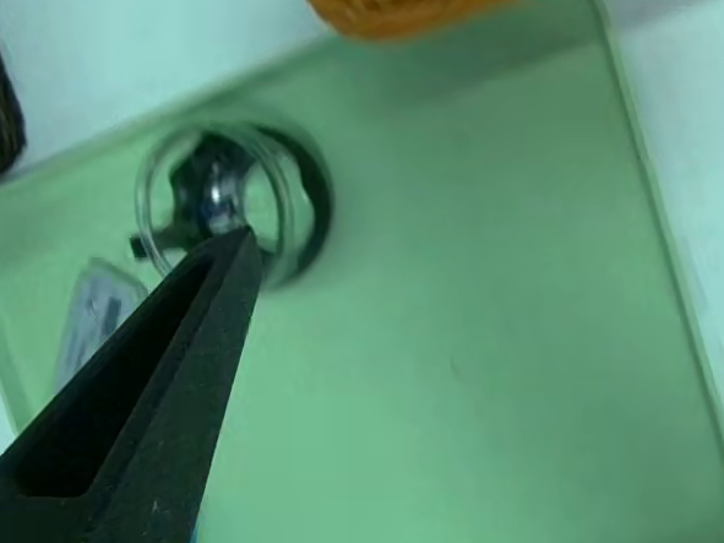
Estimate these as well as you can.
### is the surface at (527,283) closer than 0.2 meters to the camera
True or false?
False

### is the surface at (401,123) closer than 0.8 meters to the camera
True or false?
True

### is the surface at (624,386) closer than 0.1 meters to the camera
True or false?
False

